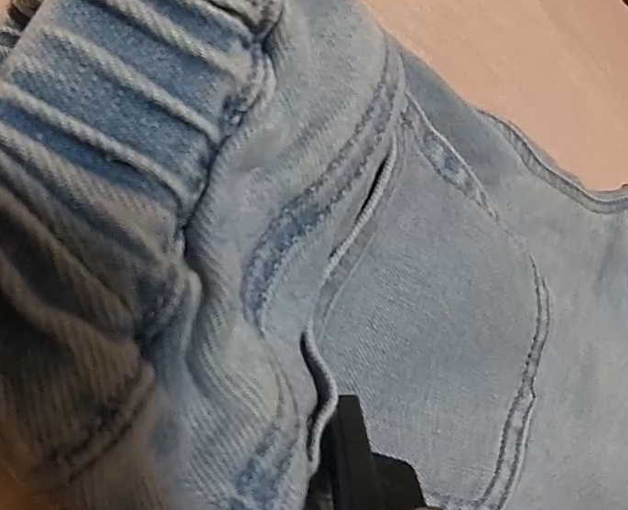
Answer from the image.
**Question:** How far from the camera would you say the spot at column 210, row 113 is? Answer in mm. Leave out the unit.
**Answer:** 77

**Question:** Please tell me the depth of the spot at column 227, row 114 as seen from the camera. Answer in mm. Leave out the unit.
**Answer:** 80

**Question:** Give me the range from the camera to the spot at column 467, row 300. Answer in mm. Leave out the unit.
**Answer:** 169

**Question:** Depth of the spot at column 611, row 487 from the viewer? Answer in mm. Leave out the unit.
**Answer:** 205

